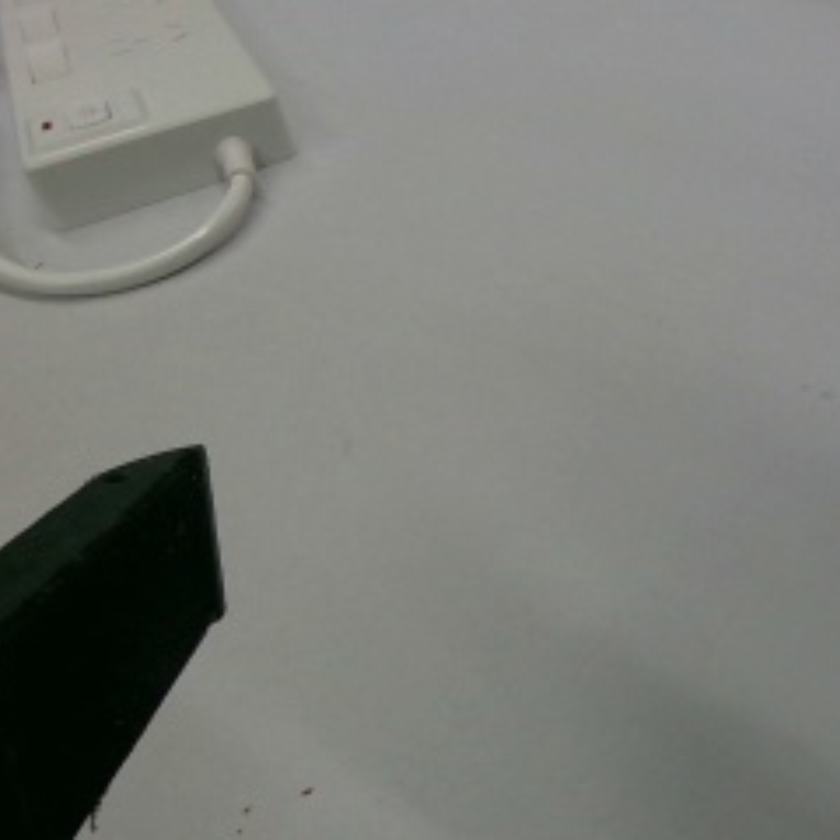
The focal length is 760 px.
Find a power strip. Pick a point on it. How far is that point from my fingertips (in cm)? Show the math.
Where the fingertips would meet: at (566, 463), depth: about 11.2 cm
Power strip: at (138, 82), depth: about 27.1 cm
Forward = object depth - fingertip depth = 27.1 - 11.2 = 15.9 cm
Right of the fingertips: about -14.1 cm
Down from the fingertips: about -12.8 cm
Distance = sqrt(forward^2 + right^2 + down^2) = sqrt(15.9^2 + (-14.1)^2 + (-12.8)^2) = 24.8 cm
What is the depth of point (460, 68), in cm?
31.4
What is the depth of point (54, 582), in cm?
6.5
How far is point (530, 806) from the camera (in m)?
0.130
